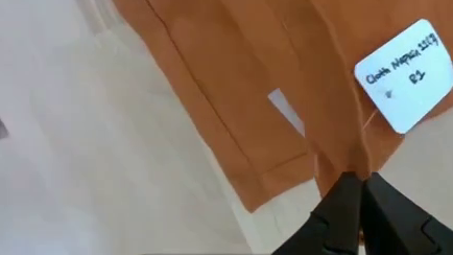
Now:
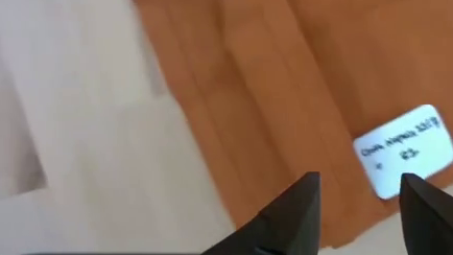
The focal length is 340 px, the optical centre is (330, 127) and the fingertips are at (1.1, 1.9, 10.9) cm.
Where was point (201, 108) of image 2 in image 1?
[162, 36]
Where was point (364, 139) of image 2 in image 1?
[367, 63]
